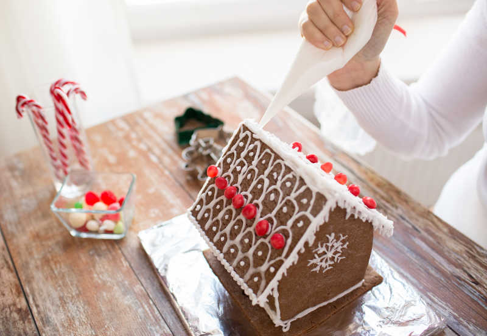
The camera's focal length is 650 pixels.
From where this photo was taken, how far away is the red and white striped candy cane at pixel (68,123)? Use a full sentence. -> From where the picture was taken, the red and white striped candy cane at pixel (68,123) is about 0.84 meters away.
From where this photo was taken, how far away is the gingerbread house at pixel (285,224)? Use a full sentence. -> From where the picture was taken, the gingerbread house at pixel (285,224) is about 0.66 meters away.
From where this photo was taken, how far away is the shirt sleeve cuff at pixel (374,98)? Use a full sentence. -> From where the picture was taken, the shirt sleeve cuff at pixel (374,98) is about 0.86 meters away.
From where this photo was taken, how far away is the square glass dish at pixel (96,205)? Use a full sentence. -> From where the picture was taken, the square glass dish at pixel (96,205) is about 0.82 meters away.
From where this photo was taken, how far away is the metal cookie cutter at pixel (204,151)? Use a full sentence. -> From where the picture was taken, the metal cookie cutter at pixel (204,151) is about 0.91 meters away.
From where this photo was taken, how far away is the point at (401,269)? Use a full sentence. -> From where the picture was taken, the point at (401,269) is about 0.77 meters away.
